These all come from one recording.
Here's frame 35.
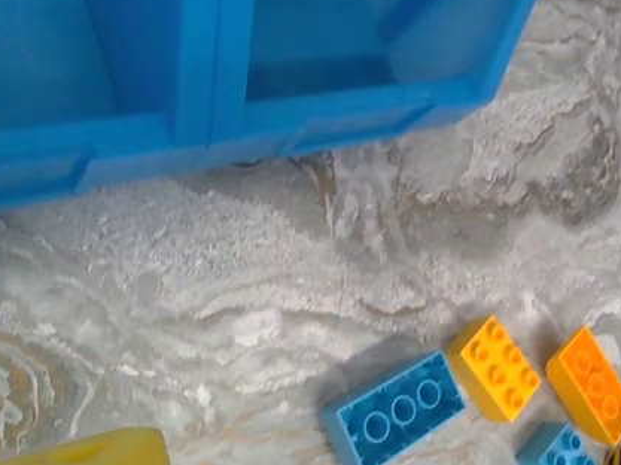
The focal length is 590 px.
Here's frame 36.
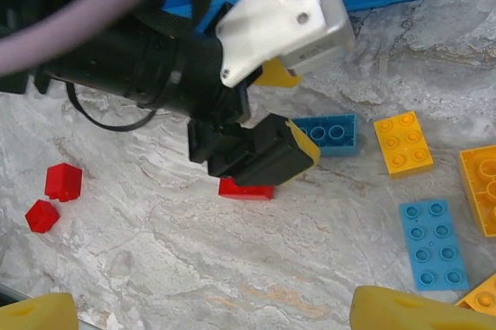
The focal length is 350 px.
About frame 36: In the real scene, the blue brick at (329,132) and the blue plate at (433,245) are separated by 0.12 metres, point to point.
